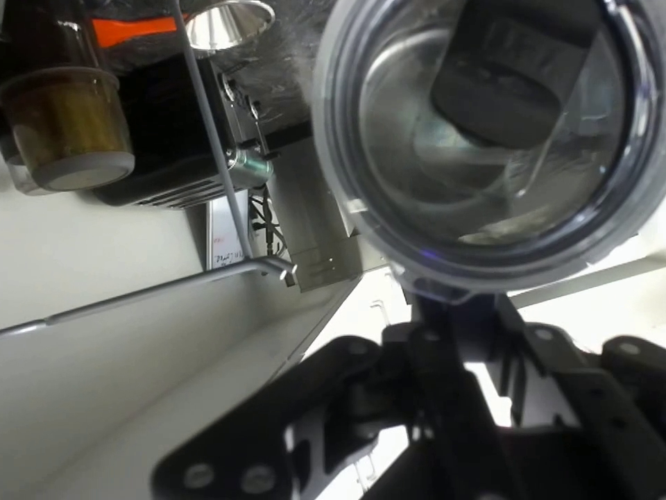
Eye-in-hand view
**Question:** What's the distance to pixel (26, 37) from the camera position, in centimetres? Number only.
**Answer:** 50.4

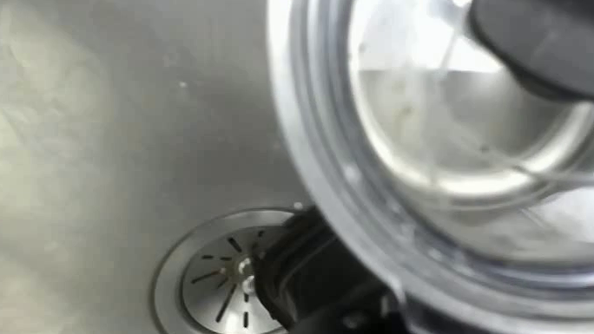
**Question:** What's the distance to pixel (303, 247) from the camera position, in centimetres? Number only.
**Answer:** 34.8

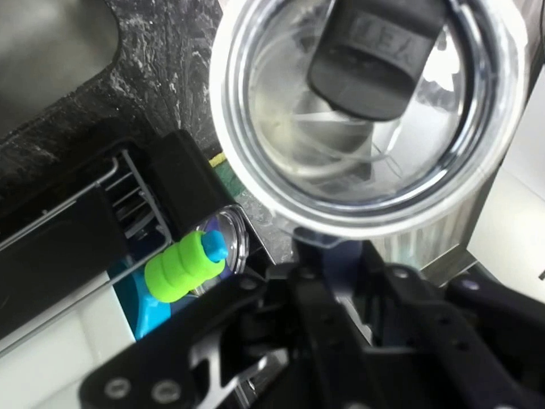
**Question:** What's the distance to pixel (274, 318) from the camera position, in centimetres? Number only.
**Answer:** 12.1

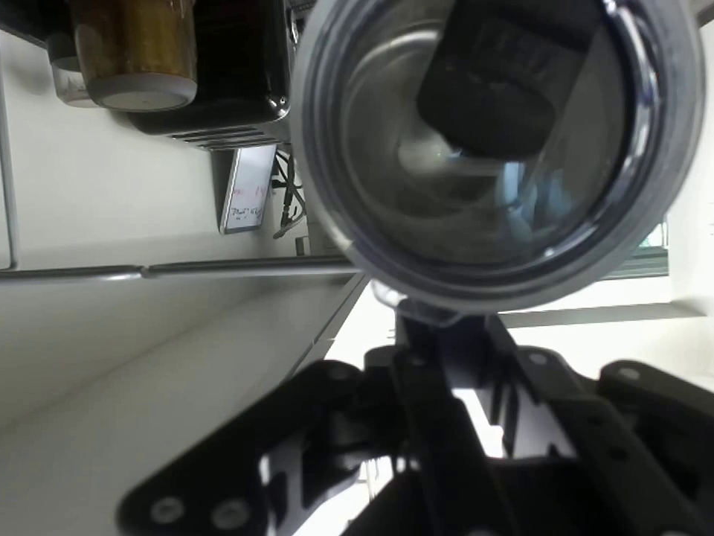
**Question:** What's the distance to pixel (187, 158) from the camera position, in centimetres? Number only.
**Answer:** 101.2

